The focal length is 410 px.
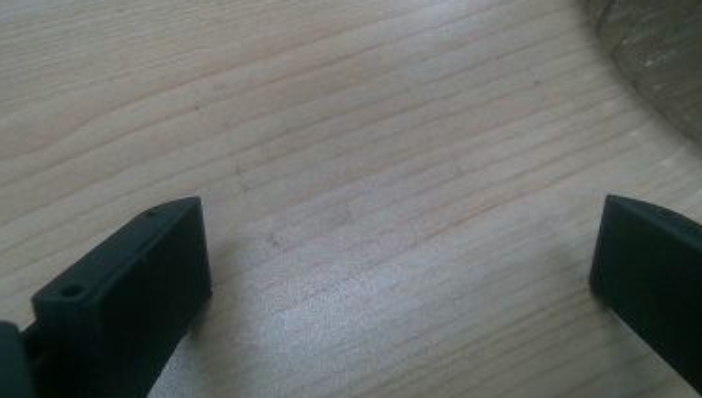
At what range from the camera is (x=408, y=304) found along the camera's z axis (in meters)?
0.103

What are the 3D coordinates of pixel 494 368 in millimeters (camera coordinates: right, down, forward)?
(34, 40, 97)

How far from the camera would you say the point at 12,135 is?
0.122m

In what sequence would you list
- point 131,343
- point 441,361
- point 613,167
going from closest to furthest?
point 131,343 < point 441,361 < point 613,167

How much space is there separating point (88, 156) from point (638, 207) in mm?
139

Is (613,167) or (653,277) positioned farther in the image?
(613,167)

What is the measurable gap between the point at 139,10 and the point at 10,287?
0.096 metres

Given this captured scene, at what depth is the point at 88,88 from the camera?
0.422ft

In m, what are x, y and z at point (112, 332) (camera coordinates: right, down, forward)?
(-0.034, 0.019, 0.059)

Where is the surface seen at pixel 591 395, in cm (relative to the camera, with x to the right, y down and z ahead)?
(5.5, 4.5, 9.4)

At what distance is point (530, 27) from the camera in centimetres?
13.8

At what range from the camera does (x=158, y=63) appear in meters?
0.132

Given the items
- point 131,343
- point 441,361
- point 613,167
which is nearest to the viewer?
point 131,343

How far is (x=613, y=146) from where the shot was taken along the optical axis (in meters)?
0.121

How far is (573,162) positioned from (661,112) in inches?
1.40

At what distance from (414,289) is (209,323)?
2.02 inches

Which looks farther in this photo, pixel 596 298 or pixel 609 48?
pixel 609 48

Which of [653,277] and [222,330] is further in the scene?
[222,330]

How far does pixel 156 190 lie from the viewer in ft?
0.378

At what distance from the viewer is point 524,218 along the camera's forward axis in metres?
0.112

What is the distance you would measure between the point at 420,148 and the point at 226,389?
0.080 m

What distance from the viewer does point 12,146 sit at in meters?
0.120

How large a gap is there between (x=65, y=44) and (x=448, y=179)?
0.132 meters
